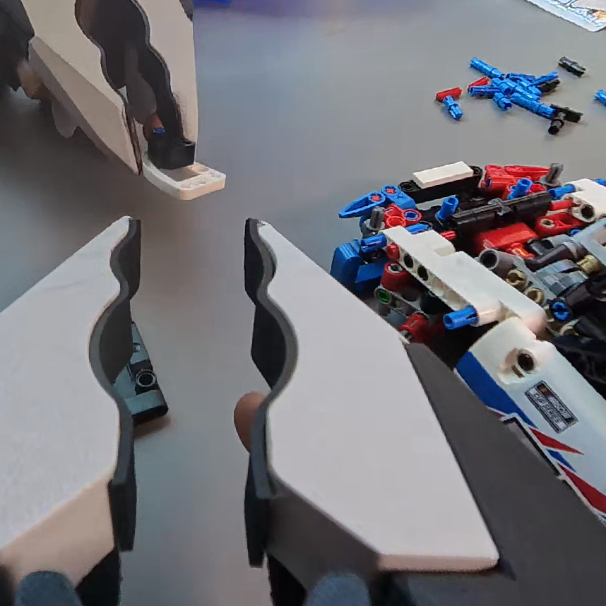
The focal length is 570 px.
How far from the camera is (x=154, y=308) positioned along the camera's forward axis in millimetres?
220

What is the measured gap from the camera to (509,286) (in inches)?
7.34

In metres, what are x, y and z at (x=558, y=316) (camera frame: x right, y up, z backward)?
(0.068, -0.002, -0.176)

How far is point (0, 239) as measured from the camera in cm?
23.5

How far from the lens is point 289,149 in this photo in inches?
11.69

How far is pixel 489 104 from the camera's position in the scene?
340 millimetres

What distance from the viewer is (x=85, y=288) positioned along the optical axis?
0.327ft

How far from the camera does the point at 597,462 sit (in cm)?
15.1

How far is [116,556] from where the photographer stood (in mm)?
154

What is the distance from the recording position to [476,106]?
1.107ft
